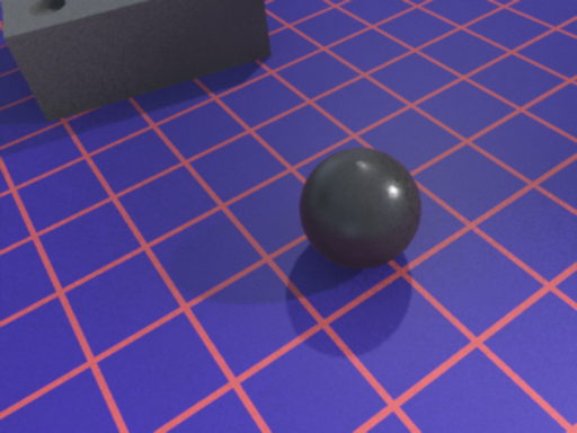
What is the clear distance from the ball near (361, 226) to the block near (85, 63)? 16.4 cm
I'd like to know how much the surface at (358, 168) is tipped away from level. 7°
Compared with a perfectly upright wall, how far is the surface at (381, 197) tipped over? 53°
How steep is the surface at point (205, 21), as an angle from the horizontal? 90°
